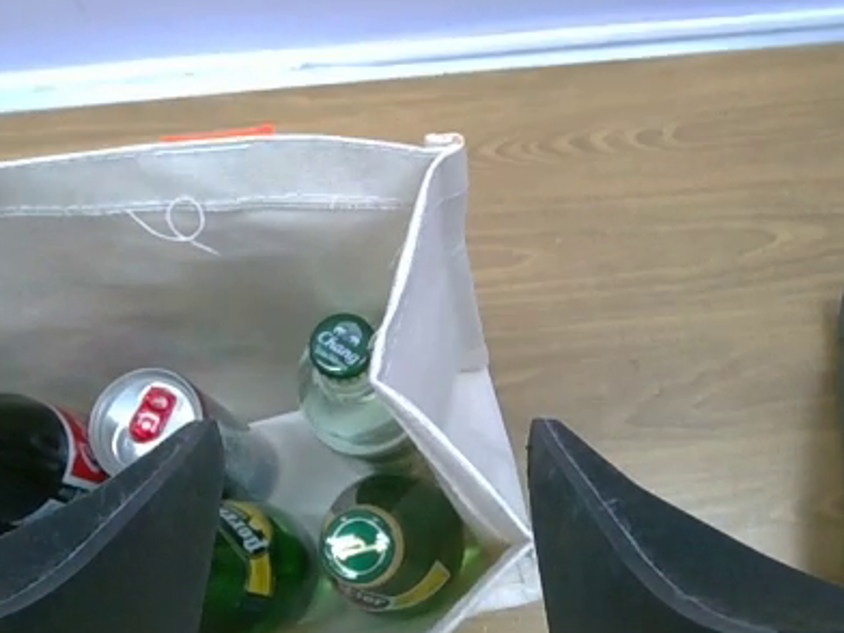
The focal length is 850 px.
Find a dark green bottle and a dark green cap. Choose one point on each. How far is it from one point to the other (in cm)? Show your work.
Dark green bottle: pixel (263, 573), depth ≈ 36.8 cm
Dark green cap: pixel (341, 345), depth ≈ 33.5 cm
Gap across the image ≈ 10.7 cm
Depth gap = 36.8 - 33.5 = 3.3 cm
Total distance = sqrt(gap across the image^2 + depth gap^2) = sqrt(10.7^2 + 3.3^2) = 11.2 cm
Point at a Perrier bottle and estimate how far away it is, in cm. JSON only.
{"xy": [392, 541], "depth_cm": 29.1}
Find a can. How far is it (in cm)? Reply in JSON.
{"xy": [145, 405], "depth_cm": 37.2}
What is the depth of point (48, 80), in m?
0.600
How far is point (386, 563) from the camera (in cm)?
29.0
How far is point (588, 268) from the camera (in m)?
0.516
